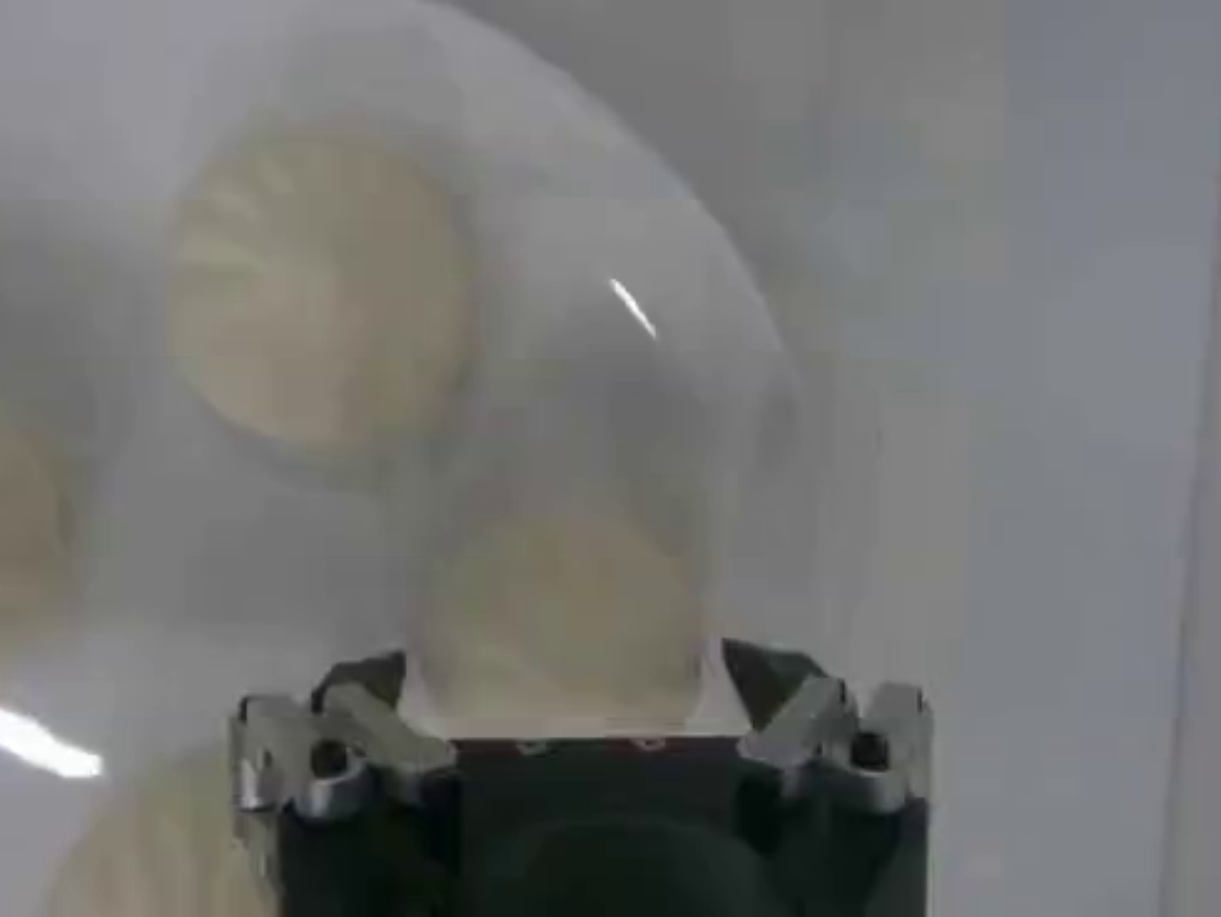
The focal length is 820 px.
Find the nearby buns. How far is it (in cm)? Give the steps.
Pixel: (320, 282)
Opposite edges: (307, 452), (338, 127)
Span in the image = √((338 − 307)² + (452 − 127)²) = 326 px
Real span ≈ 8.7 cm
Depth = focal length × real span ÷ span in the image = 820 × 8.7 ÷ 326 = 21.9 cm
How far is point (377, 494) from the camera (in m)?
0.225
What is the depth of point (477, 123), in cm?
22.0
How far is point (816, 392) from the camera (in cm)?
26.9
